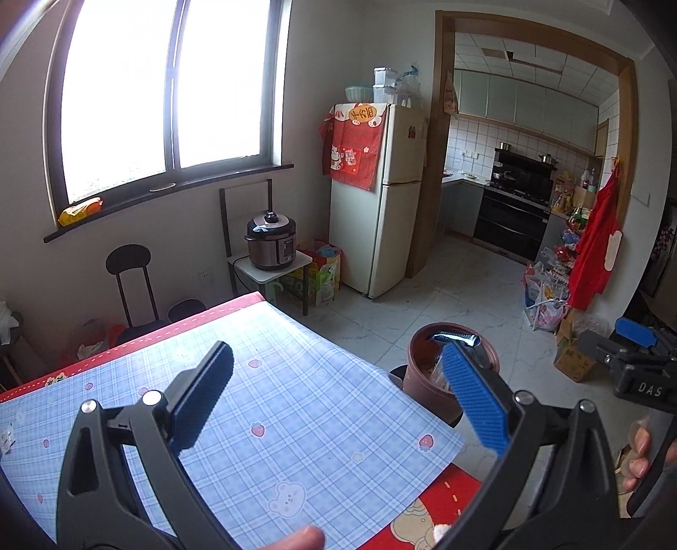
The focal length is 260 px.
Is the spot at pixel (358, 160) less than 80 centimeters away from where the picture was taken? No.
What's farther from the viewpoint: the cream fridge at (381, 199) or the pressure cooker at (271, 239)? The cream fridge.
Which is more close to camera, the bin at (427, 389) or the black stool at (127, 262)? The bin.
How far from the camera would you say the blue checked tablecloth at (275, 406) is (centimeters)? Approximately 43.7 centimeters.
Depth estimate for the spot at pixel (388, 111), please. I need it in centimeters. Approximately 131.1 centimeters.
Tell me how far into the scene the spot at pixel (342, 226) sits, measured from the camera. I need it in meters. Approximately 1.901 meters.
